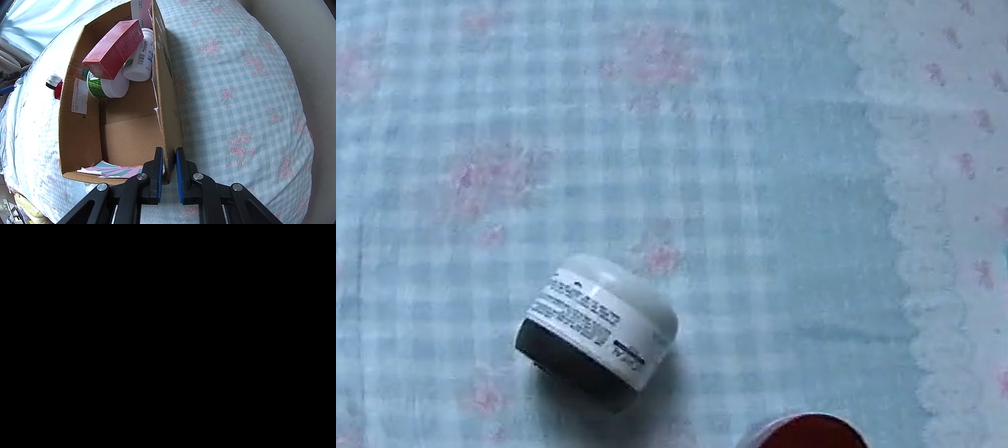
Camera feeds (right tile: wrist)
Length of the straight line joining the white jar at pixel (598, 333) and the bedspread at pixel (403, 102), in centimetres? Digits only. 16.2
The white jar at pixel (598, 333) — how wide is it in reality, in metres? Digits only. 0.050
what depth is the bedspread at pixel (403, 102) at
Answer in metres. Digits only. 0.273
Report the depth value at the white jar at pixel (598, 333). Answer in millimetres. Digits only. 207
